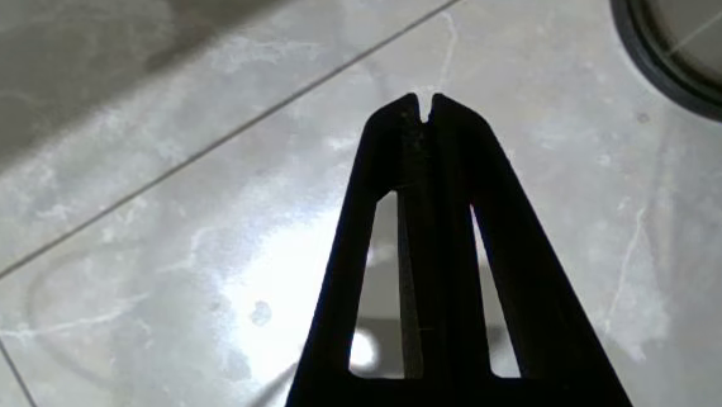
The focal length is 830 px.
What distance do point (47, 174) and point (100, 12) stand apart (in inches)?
5.64

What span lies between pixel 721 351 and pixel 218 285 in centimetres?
40.1

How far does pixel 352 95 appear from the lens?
68.4 cm

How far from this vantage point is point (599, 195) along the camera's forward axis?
0.676m

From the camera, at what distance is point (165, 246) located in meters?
0.666

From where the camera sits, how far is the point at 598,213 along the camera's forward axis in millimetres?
675

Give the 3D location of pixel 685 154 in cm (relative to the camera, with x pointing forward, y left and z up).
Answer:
(68.1, -26.6, 4.1)

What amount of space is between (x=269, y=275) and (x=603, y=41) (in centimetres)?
33.9

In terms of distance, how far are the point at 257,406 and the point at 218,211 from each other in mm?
156

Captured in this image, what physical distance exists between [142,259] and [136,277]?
15mm

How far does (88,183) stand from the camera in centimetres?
67.2

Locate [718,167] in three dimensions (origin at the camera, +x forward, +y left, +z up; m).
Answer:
(0.679, -0.292, 0.030)

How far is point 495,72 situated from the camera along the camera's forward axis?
0.688m

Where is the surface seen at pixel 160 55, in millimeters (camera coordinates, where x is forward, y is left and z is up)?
(686, 168, 124)

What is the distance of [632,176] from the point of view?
0.678 metres

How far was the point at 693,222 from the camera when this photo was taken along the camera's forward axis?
67.4cm

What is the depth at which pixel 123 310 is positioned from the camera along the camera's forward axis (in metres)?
0.660

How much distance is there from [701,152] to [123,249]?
476mm
